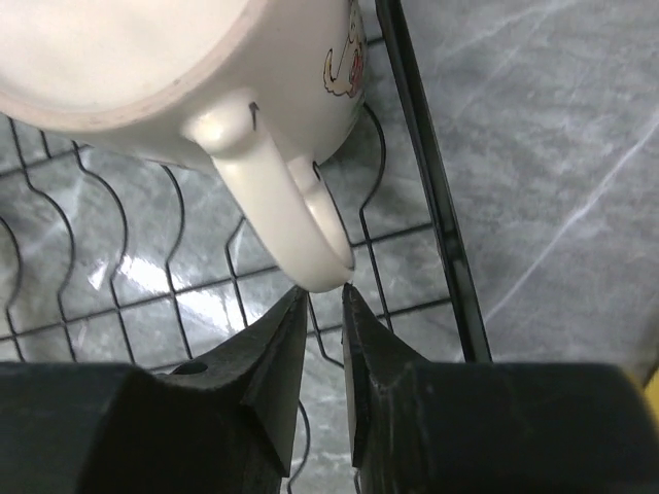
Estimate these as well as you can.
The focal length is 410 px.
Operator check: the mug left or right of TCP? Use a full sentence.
To line up with the mug, the gripper must shift left.

